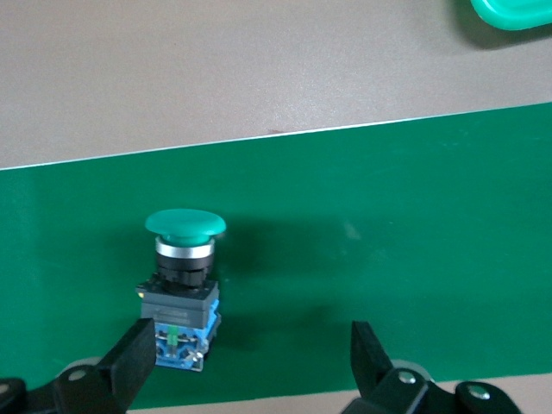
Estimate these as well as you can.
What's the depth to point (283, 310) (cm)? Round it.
About 18 cm.

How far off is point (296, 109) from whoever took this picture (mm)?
About 246 mm.

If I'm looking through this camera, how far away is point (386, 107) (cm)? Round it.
About 24 cm.

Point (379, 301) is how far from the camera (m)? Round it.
About 0.18 m.

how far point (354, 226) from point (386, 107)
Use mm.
About 112 mm.

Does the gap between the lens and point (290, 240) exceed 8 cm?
Yes.

